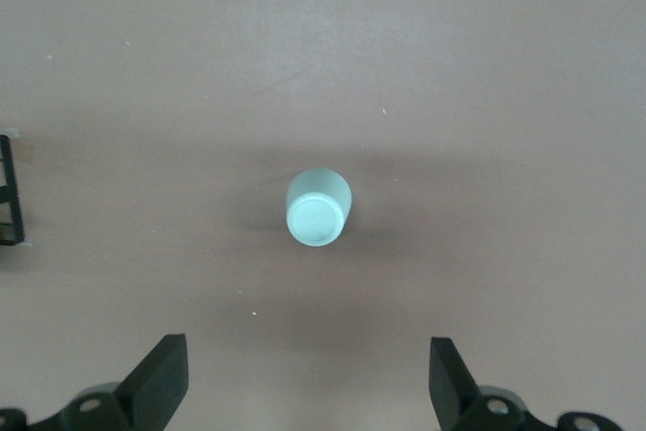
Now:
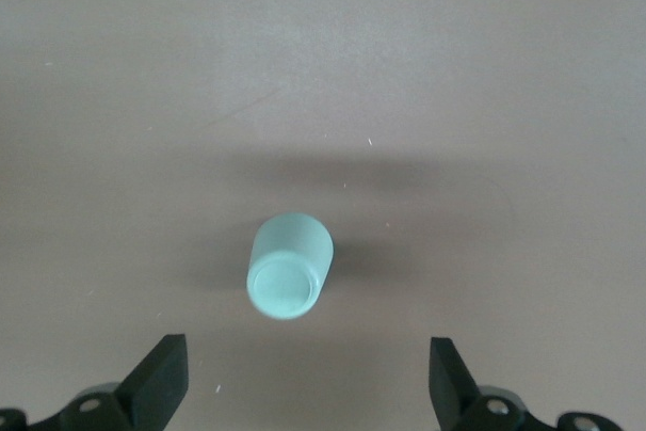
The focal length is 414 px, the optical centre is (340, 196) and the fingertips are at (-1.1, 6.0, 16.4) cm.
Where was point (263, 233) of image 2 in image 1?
[297, 181]
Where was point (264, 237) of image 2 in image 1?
[299, 183]
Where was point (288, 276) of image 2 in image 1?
[320, 211]
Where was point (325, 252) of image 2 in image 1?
[347, 199]
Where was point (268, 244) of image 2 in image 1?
[302, 188]
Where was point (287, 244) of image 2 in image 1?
[318, 188]
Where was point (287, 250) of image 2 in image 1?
[318, 192]
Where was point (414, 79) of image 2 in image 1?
[421, 60]
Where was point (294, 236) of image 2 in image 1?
[324, 182]
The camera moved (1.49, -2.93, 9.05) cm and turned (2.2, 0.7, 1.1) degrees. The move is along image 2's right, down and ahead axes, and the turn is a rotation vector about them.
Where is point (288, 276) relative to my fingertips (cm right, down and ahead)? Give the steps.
In image 1: (320, 211)
Lens distortion: small
Corrected for the turn = (320, 211) rotated by (-2.2, -0.7, -1.1) degrees = (315, 227)
Parallax in y = 227 - 276 = -49 px
Pixels from centre = 227 - 196 = 31 px
Depth = (focal length * move down - pixels from centre * move ahead) / parallax = (414 * (-2.93) - 31 * 9.05) / (-49) = (-1213.02 - 280.55) / (-49) = -1493.57 / (-49) = 30.5 cm
Right of the camera = (x - centre x) * depth / focal length = (288 - 340) * 30.5 / 414 = -3.8 cm
Down from the camera = (y - centre y) * depth / focal length = (276 - 196) * 30.5 / 414 = 5.9 cm
From the fingertips = (right, down, depth) - fingertips = (-3.8, 5.9, 30.5) - (-1.1, 6.0, 16.4) = (-2.7, -0.1, 14.1) cm
Between the fingers? no
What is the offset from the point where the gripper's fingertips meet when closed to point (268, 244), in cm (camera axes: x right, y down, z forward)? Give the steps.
In image 1: (302, 188)
Lens distortion: small
Corrected for the turn = (302, 188) rotated by (-2.2, -0.7, -1.1) degrees = (297, 205)
Parallax in y = 205 - 244 = -39 px
Pixels from centre = 205 - 196 = 9 px
Depth = (focal length * move down - pixels from centre * move ahead) / parallax = (414 * (-2.93) - 9 * 9.05) / (-39) = (-1213.02 - 81.45) / (-39) = -1294.47 / (-39) = 33.2 cm
Right of the camera = (x - centre x) * depth / focal length = (268 - 340) * 33.2 / 414 = -5.8 cm
Down from the camera = (y - centre y) * depth / focal length = (244 - 196) * 33.2 / 414 = 3.8 cm
From the fingertips = (right, down, depth) - fingertips = (-5.8, 3.8, 33.2) - (-1.1, 6.0, 16.4) = (-4.7, -2.2, 16.8) cm
Between the fingers? no
